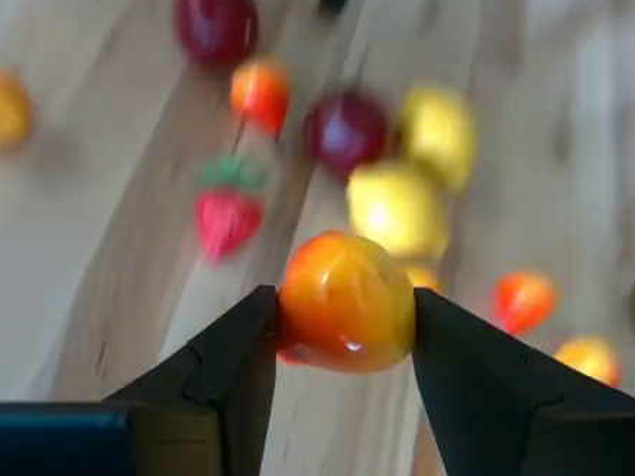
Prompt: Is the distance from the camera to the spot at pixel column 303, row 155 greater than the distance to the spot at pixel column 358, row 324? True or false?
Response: true

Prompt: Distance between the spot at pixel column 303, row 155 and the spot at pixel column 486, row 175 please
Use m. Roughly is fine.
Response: Roughly 0.13m in a straight line.

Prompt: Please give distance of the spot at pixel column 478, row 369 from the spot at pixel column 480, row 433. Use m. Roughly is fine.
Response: I get 0.01m.

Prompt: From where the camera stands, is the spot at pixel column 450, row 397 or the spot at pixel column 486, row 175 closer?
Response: The nearer one is the spot at pixel column 450, row 397.

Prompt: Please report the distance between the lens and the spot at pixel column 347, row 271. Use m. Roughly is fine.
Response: That's 0.09m.

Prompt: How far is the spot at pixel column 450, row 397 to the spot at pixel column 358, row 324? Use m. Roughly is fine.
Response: roughly 0.02m

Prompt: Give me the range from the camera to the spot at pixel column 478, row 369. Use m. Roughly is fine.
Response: Estimated at 0.07m.

